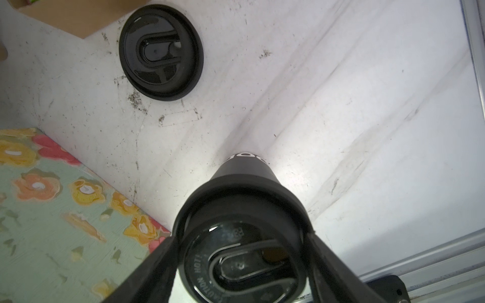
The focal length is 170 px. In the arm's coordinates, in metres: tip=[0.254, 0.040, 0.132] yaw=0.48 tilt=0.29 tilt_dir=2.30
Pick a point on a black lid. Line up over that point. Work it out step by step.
Black lid: at (160, 45)
Where the gripper would land: (237, 243)
Error right in the picture: about -0.084 m
Error up in the picture: about 0.128 m
Picture right, in the arm's axes = (cos(yaw), sin(yaw)) = (cos(0.48), sin(0.48)) = (0.887, 0.462)
Picture up, in the arm's axes = (-sin(yaw), cos(yaw)) = (-0.462, 0.887)
Move = error right * picture right + error up * picture up = -0.084 * (0.887, 0.462) + 0.128 * (-0.462, 0.887) = (-0.134, 0.075) m
Goal = tip + move = (0.254, 0.040) + (-0.134, 0.075) = (0.120, 0.115) m
Distance to move = sqrt((-0.134)^2 + 0.075^2) = 0.154 m
Already lined up (within 0.02 m)? 0.154 >= 0.02, so no
